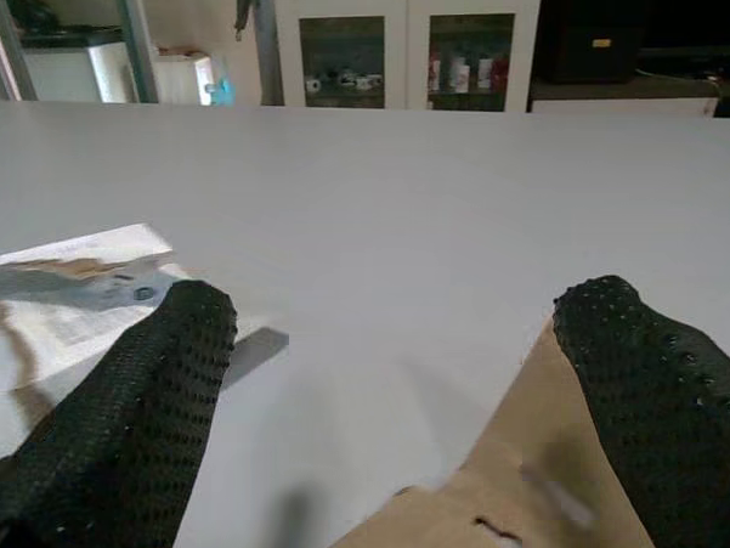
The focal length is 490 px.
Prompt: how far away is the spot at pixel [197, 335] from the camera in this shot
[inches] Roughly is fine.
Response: 3

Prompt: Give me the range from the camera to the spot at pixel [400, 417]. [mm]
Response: 189

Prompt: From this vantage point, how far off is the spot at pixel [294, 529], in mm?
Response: 150

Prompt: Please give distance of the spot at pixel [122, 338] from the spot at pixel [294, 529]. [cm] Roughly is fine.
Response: 10

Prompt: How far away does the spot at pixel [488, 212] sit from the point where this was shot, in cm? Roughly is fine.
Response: 36

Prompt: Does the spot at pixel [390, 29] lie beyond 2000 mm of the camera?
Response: no

